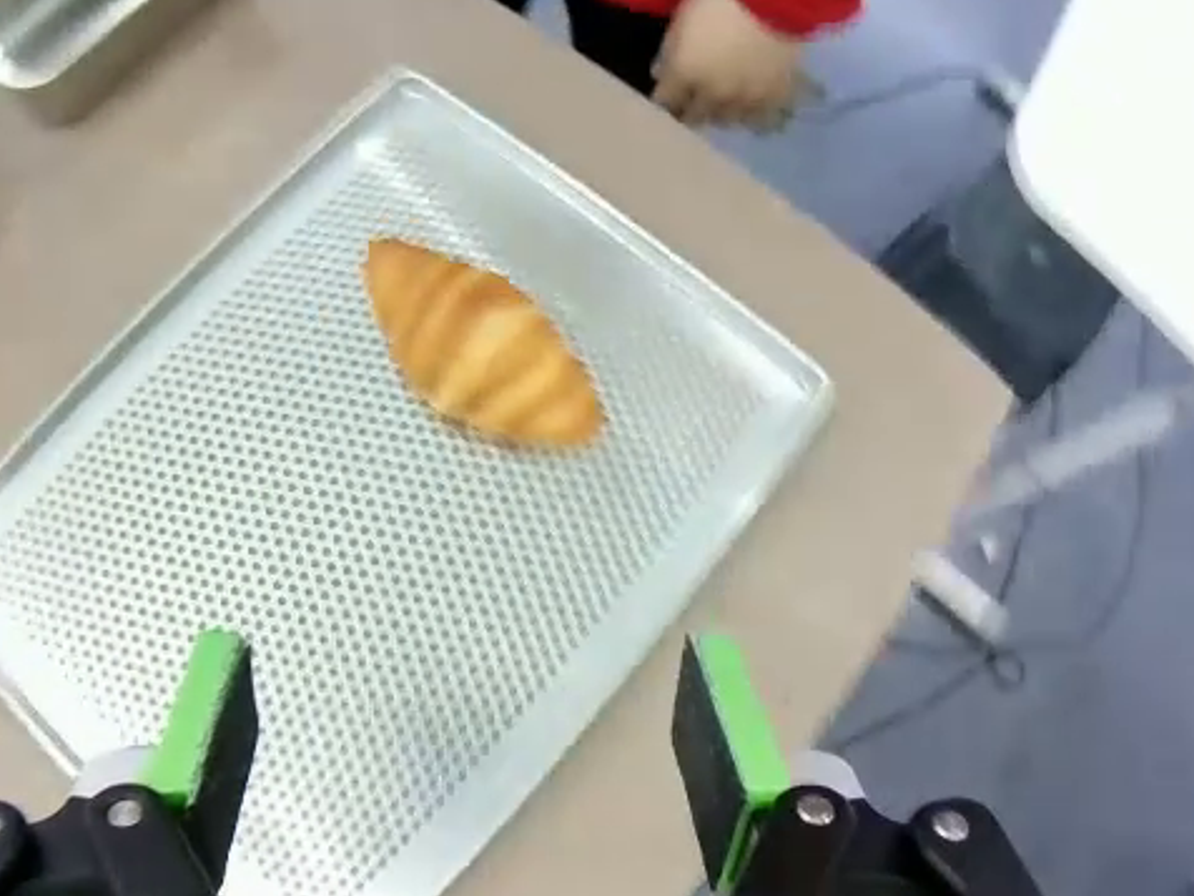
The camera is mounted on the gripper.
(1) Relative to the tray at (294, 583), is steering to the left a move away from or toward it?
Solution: Toward.
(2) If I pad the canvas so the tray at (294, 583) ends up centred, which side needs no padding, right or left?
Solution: Right.
